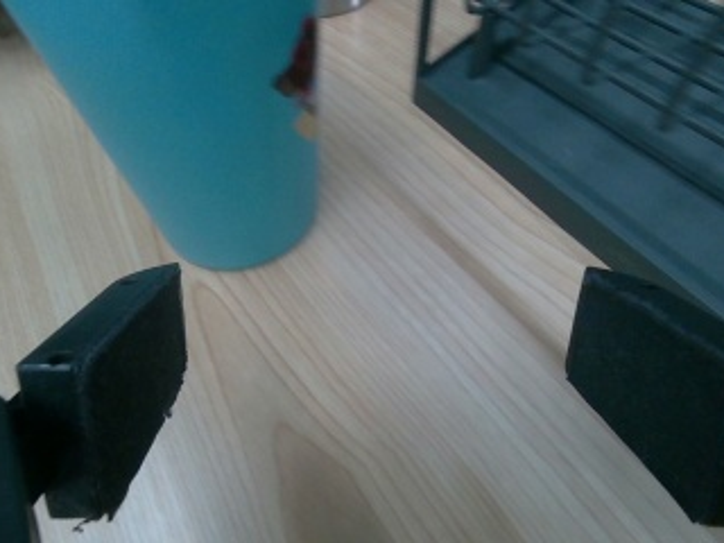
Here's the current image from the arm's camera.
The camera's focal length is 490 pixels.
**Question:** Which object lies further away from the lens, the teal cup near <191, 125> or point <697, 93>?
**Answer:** Point <697, 93> is deeper.

